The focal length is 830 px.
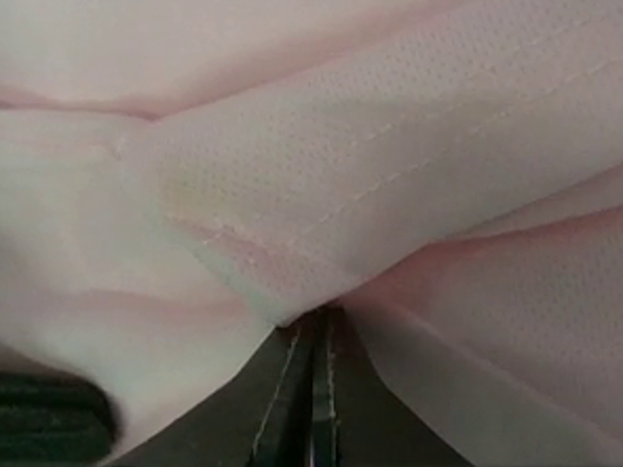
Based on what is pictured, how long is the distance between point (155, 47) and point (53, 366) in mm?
83

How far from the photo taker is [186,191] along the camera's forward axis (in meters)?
0.15

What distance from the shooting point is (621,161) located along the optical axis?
11.3 centimetres

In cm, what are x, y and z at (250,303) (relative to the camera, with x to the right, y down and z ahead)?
(-1.1, 1.3, 15.2)

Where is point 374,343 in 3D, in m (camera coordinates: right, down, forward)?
(0.011, 0.020, 0.147)

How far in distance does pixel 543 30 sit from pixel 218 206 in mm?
64

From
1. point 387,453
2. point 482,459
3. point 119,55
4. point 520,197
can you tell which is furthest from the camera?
point 119,55

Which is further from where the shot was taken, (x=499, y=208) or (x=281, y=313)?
(x=281, y=313)

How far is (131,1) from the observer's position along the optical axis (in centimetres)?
15.8

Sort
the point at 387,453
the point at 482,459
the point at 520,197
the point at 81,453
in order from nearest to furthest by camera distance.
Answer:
the point at 387,453 → the point at 520,197 → the point at 482,459 → the point at 81,453

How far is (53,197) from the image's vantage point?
181mm

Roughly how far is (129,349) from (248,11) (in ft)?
0.26

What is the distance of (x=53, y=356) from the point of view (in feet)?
0.64

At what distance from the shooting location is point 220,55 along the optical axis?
15.1 cm

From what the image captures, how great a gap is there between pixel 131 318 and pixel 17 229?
0.04 m

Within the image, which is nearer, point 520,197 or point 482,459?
point 520,197

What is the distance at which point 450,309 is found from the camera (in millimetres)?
139

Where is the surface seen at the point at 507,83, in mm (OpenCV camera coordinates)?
(28, -21, 116)

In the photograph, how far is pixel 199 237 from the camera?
0.15 meters

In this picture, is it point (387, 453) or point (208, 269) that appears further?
point (208, 269)

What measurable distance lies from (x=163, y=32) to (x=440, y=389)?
0.08 metres

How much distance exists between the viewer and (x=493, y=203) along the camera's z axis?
0.12 m
